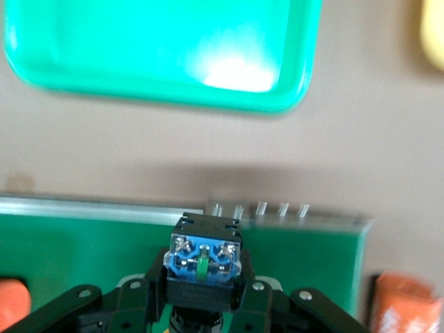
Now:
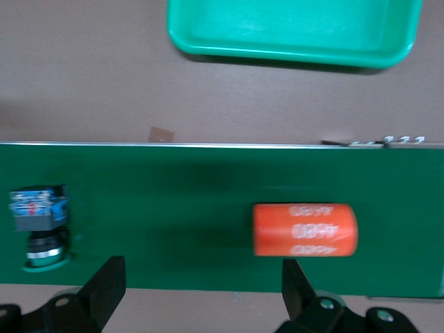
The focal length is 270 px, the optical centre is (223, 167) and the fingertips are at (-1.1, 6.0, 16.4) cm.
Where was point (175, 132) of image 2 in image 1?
[35, 177]
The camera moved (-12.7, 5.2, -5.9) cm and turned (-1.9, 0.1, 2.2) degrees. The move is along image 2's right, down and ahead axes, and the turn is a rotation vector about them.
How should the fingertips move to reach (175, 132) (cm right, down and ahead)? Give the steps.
In image 1: (35, 177)
Lens distortion: small
Corrected for the turn = (35, 177) rotated by (1.9, -0.1, -2.2) degrees = (35, 175)
Shift in x = 35 − 175 = -140 px
Pixels from centre = 35 − 223 = -188 px
Depth = (focal length × move right − pixels from centre × move ahead) ÷ shift = (270 × (-12.7) − (-188) × (-5.9)) ÷ (-140) = (-3429 − 1109.2) ÷ (-140) = -4538.2 ÷ (-140) = 32.4 cm
Right of the camera ≈ -5.9 cm
Down from the camera ≈ -4.3 cm
From the fingertips = (right, down, depth) − fingertips = (-5.9, -4.3, 32.4) − (-1.1, 6.0, 16.4) = (-4.8, -10.3, 16.0) cm
Is that point where the fingertips would close? no
